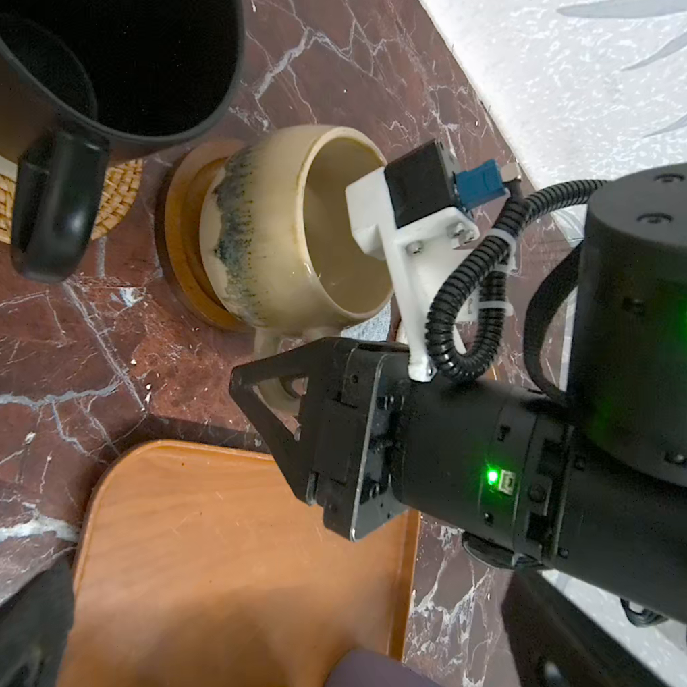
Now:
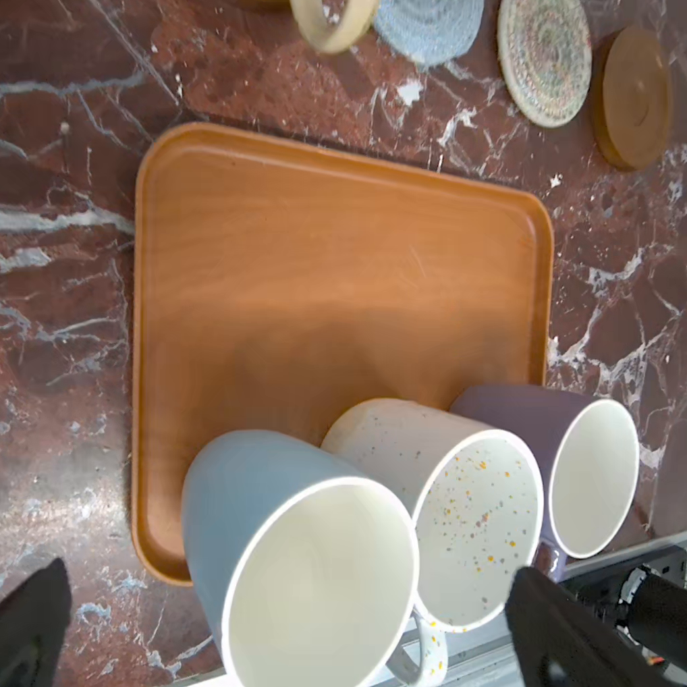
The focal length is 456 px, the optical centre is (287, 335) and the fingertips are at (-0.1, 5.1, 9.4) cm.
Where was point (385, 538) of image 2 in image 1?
out of view
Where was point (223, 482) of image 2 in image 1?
out of view
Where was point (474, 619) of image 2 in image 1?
out of view
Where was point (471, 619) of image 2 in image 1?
out of view
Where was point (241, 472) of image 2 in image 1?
out of view
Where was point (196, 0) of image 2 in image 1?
[178, 321]
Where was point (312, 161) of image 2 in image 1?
[250, 461]
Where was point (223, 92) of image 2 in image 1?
[185, 397]
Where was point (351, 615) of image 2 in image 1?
out of view
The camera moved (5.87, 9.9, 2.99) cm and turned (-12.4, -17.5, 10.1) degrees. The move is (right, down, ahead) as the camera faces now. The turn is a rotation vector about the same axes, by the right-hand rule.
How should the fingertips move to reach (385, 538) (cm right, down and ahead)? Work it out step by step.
Match in image 1: out of view, so can't triangulate
Depth ≈ 19.4 cm
Right of the camera ≈ 4.2 cm
Down from the camera ≈ 8.1 cm
Offset = (right, down, depth) - fingertips = (4.2, 8.1, 19.4) - (-0.1, 5.1, 9.4) = (4.3, 3.0, 10.0) cm
Would closing now pinch that exact spot? no
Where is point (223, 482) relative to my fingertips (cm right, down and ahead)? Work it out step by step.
Match in image 1: out of view, so can't triangulate
Depth ≈ 18.8 cm
Right of the camera ≈ -2.6 cm
Down from the camera ≈ 5.7 cm
Offset = (right, down, depth) - fingertips = (-2.6, 5.7, 18.8) - (-0.1, 5.1, 9.4) = (-2.5, 0.6, 9.4) cm
Would closing now pinch that exact spot? no
